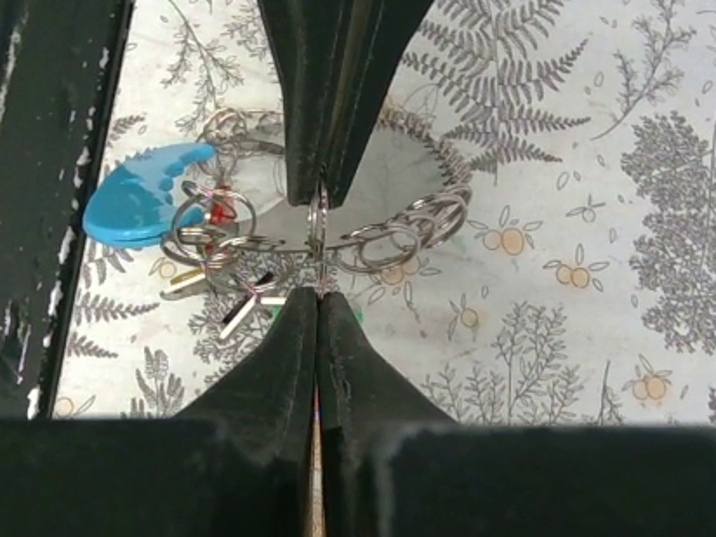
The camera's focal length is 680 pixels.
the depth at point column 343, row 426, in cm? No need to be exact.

8 cm

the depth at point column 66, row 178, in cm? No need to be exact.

30 cm

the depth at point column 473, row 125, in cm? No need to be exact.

33 cm

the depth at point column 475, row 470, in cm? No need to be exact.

3 cm

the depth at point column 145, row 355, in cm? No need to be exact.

29 cm

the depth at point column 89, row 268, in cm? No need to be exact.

30 cm

